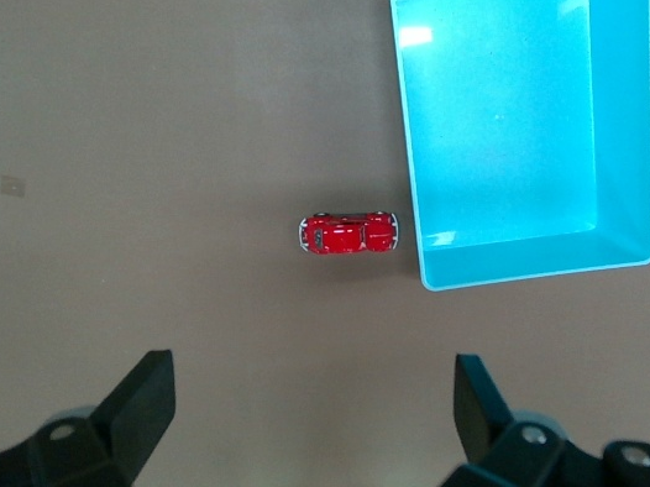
> Give me the side offset to the toy located at (356,232), measured from the fingertips. No need to be exact. Tell me briefly.
Roughly 2cm right for the toy located at (356,232).
> How much further along its pointing direction must the tool tip go to reach the level of the toy located at (356,232)? No need to be exact. Tell me briefly.
Still 37cm.
